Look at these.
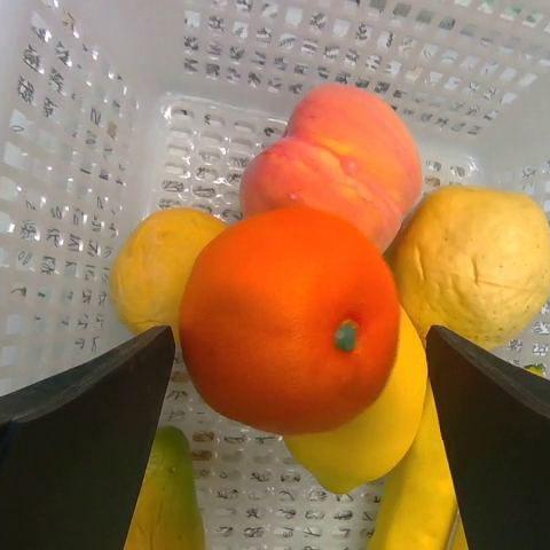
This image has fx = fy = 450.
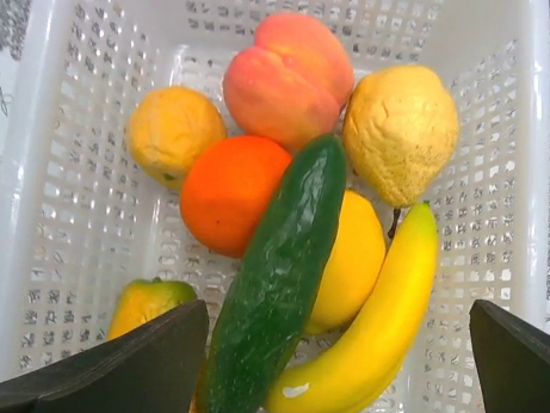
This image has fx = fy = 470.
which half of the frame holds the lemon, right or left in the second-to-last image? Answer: Right.
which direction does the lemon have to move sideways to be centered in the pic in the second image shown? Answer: Right.
